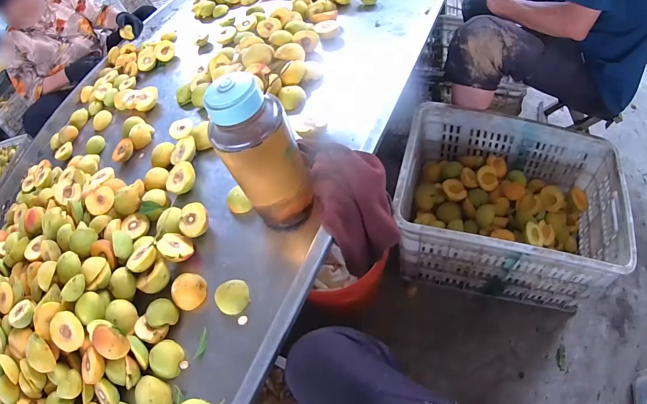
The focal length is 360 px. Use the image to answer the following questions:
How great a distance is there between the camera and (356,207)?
484 mm

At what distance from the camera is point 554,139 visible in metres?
0.738

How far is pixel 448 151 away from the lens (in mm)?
919

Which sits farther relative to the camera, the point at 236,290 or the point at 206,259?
the point at 206,259

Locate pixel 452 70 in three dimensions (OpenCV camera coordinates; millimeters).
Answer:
(286, -300, 726)

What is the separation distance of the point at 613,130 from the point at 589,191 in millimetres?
542

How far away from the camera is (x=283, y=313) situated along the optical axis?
0.426m

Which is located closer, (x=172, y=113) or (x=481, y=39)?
(x=481, y=39)

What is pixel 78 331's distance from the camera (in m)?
0.429

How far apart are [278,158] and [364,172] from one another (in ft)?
0.397

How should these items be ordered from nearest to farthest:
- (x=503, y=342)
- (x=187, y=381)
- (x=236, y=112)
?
(x=236, y=112) → (x=187, y=381) → (x=503, y=342)

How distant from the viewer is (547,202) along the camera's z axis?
78.0 centimetres

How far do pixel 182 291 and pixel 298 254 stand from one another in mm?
188

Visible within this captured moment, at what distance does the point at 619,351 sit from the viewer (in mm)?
633

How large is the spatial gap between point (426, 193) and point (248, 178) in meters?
0.544

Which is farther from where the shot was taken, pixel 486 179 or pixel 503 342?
pixel 486 179

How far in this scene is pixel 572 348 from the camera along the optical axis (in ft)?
2.225

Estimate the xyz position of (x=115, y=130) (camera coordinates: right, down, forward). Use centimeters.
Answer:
(-57.5, -21.2, 86.0)

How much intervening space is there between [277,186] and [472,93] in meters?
0.537

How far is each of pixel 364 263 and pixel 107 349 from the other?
0.411 meters

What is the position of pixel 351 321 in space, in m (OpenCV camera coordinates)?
(0.066, 0.280, 0.806)

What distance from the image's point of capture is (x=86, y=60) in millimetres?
1072

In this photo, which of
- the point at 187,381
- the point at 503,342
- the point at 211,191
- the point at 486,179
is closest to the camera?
the point at 187,381
